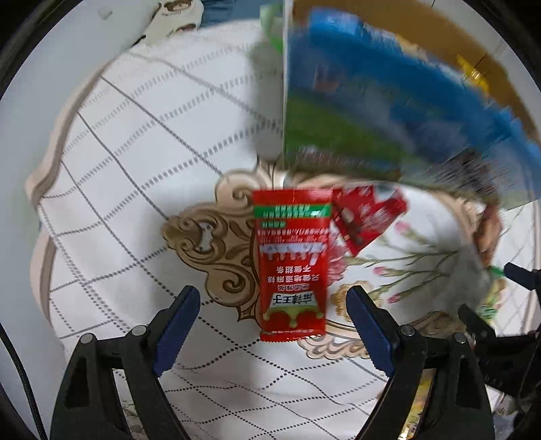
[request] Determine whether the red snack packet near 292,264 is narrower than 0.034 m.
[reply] no
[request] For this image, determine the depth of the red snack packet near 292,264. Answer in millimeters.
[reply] 154 mm
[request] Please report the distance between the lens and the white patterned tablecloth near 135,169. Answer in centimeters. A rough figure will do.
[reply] 15 cm
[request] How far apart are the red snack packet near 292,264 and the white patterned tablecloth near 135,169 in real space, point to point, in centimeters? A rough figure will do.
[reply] 16 cm
